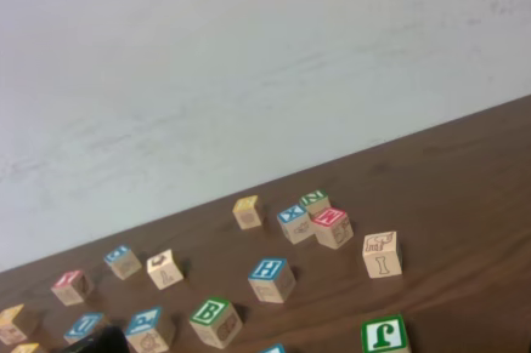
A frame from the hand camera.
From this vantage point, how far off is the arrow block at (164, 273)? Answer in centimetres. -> ~45.0cm
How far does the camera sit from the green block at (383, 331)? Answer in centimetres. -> ~27.2cm
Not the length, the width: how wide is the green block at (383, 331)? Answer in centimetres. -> ~3.0cm
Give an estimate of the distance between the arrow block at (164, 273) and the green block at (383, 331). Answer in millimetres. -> ~285mm
